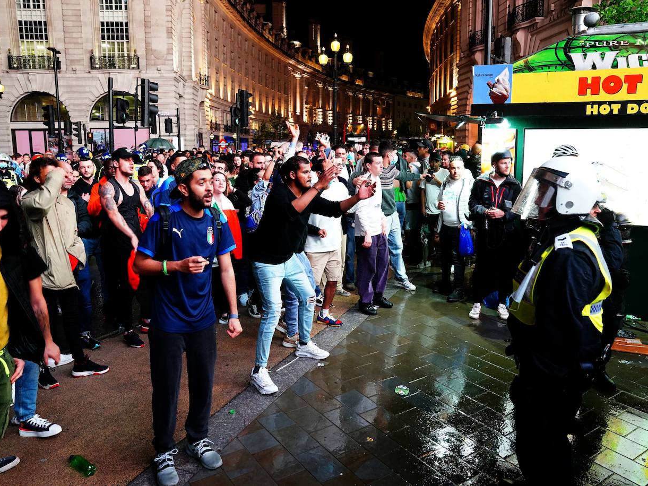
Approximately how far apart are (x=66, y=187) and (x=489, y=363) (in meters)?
5.05

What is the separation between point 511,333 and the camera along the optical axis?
3.08m

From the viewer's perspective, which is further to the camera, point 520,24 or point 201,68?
point 201,68

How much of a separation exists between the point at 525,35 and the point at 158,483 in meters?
24.8

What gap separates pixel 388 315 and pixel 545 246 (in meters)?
4.21

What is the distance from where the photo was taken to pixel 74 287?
4.79 m

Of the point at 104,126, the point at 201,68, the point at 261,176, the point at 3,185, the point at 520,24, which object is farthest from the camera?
the point at 201,68

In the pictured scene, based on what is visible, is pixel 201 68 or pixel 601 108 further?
pixel 201 68

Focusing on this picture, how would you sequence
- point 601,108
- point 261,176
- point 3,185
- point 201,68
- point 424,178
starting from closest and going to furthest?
point 3,185, point 601,108, point 261,176, point 424,178, point 201,68

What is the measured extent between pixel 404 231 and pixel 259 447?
7.03 m

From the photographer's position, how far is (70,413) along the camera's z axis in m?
4.25

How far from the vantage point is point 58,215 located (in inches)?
183

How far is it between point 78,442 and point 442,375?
3289 millimetres

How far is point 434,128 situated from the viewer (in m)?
28.7

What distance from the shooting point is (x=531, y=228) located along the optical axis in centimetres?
441

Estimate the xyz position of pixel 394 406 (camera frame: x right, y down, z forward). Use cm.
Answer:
(62, 143, 438)

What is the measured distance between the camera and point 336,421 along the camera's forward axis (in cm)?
413

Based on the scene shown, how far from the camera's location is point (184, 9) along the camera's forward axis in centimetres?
3801

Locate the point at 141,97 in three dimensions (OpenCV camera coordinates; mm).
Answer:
(-4264, -3390, 11643)

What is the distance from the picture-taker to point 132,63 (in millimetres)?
34883

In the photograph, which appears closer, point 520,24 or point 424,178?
point 424,178

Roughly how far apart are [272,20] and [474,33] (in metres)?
55.3

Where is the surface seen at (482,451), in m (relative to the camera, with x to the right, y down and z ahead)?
(1.18, 1.55, 3.70)
